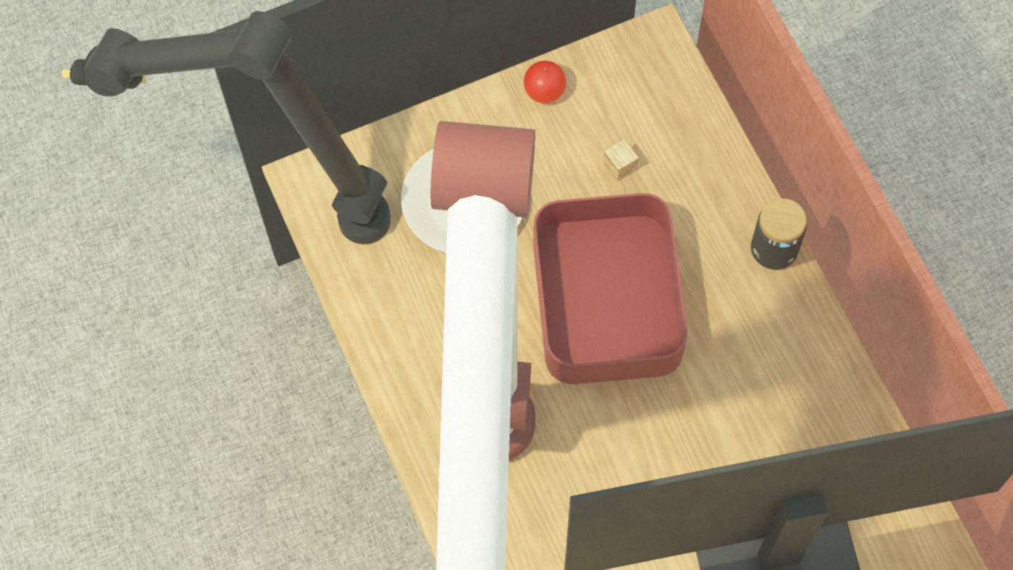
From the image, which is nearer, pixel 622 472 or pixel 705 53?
pixel 622 472

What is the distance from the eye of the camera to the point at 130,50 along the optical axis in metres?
2.481

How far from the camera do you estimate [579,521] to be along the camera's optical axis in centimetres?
224.9

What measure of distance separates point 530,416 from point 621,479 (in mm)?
159

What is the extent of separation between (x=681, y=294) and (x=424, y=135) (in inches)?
19.39

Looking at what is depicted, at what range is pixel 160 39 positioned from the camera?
8.105ft

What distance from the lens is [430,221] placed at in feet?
9.218

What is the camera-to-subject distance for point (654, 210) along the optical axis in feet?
9.129

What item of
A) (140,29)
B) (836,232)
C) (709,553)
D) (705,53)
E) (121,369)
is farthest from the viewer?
(140,29)

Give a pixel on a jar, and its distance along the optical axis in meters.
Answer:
(778,234), 2.682 meters

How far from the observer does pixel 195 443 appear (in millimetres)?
3387

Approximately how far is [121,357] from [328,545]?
53.9 cm

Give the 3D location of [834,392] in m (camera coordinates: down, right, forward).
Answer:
(0.157, 0.480, 2.707)

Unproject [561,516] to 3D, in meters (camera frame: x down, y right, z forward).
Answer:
(0.330, 0.079, 2.640)

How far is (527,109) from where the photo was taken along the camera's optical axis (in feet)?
9.478

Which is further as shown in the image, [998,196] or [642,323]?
[998,196]

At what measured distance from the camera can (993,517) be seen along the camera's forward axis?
2703 millimetres

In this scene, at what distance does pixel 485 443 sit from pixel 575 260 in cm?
89.5
